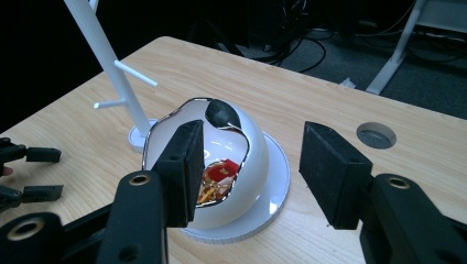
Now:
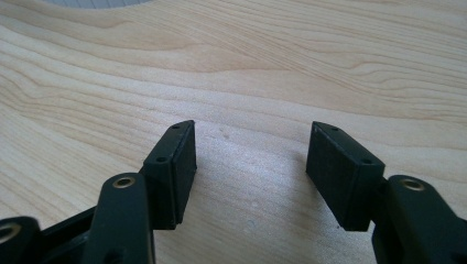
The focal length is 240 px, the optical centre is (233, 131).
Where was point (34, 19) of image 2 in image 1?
[171, 247]
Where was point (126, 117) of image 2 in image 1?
out of view
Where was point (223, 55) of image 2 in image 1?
out of view
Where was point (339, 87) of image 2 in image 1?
out of view
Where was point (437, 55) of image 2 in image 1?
out of view
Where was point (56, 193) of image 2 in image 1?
out of view
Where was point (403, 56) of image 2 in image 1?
out of view
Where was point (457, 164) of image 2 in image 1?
out of view
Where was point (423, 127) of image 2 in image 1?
out of view
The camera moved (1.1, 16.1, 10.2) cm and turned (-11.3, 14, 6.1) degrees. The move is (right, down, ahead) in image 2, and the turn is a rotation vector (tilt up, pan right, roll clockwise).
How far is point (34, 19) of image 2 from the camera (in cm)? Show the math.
In image 1: (171, 247)
Lens distortion: small
Corrected for the turn = (171, 247) rotated by (11.3, -14, -6.1) degrees = (122, 209)
Disparity in y = 209 - 19 = 190 px
Pixels from centre = 209 - 131 = 78 px
Depth = (focal length * move down - pixels from centre * move ahead) / disparity = (240 * 16.1 - 78 * 10.2) / 190 = (3864 - 795.6) / 190 = 3068.4 / 190 = 16.1 cm
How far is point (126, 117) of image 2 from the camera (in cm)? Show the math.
In image 1: out of view, so can't triangulate
Estimated depth ≈ 12.1 cm
